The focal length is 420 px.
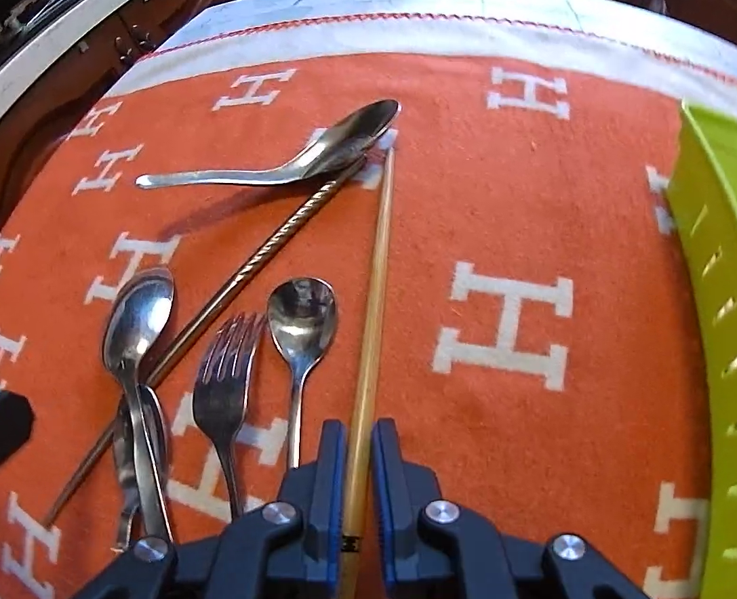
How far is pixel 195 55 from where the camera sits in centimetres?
30.6

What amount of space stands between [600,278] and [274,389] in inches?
5.06

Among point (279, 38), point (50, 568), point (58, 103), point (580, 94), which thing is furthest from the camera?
point (58, 103)

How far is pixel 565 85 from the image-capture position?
0.205 meters

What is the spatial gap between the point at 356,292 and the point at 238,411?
62mm

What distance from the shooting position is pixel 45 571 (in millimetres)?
110

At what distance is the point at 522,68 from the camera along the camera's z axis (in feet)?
0.714

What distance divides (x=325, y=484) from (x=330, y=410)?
0.046 m

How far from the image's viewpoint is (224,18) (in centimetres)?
36.0

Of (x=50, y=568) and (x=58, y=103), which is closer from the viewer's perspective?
(x=50, y=568)

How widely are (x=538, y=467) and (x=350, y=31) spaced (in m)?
0.311

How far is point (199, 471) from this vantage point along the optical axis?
129mm

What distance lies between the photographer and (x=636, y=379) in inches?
4.77

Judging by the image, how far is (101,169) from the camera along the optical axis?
0.238 m

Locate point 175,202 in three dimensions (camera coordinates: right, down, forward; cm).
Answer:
(-10.2, -5.3, 20.0)

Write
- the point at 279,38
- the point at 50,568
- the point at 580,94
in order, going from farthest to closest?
the point at 279,38 > the point at 580,94 > the point at 50,568

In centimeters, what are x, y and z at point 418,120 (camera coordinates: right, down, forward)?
(2.6, -9.3, 20.0)

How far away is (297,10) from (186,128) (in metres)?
0.197

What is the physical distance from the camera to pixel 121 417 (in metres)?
0.136

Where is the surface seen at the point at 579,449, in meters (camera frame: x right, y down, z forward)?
(0.068, 0.047, 0.114)

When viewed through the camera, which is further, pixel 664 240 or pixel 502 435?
pixel 664 240

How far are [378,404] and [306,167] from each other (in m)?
0.113

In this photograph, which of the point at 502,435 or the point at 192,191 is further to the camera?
the point at 192,191
